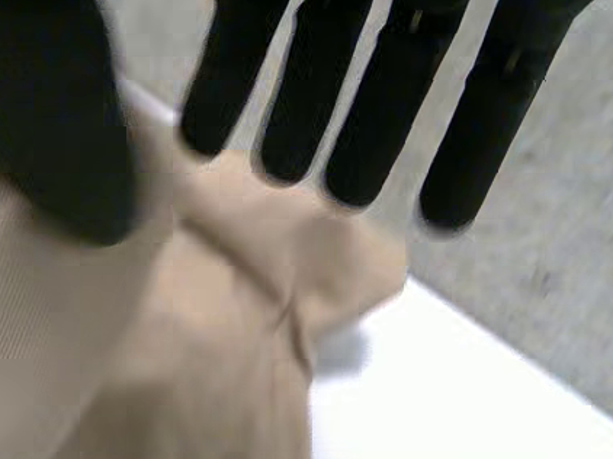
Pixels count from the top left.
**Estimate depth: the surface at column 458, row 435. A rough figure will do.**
38 cm

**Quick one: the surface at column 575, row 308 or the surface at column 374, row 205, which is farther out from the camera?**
the surface at column 374, row 205

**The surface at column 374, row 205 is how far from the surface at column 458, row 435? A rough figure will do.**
31 cm

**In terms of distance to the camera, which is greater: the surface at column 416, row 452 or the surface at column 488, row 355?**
the surface at column 488, row 355

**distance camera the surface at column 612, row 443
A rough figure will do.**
50 cm

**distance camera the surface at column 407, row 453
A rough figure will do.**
33 cm

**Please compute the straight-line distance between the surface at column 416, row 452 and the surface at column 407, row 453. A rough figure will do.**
1 cm

